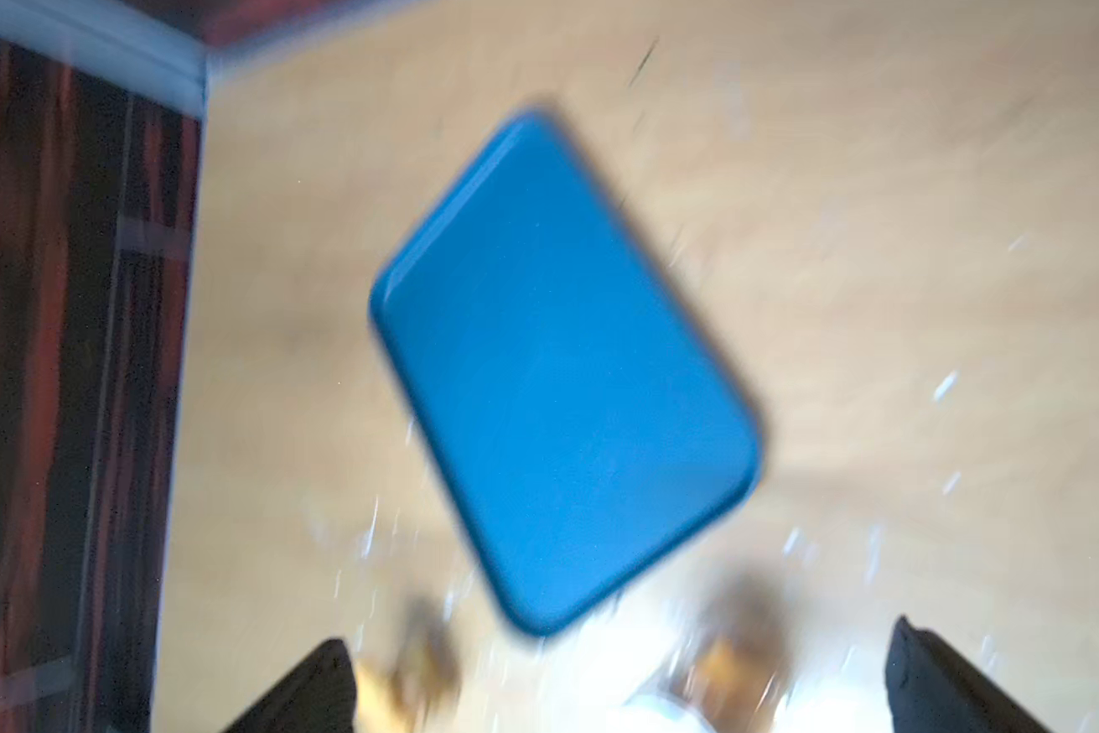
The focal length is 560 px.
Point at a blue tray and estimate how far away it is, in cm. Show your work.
Position in the image: (586, 424)
Edge pixels: (429, 215), (658, 558)
Size in the image = sqrt((658 - 429)^2 + (558 - 215)^2) = 412 px
Actual size: about 30.1 cm
Depth = focal length * actual size / size in the image = 560 * 30.1 / 412 = 40.9 cm
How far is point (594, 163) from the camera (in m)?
0.390
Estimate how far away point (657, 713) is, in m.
0.233
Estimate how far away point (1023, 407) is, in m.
0.270
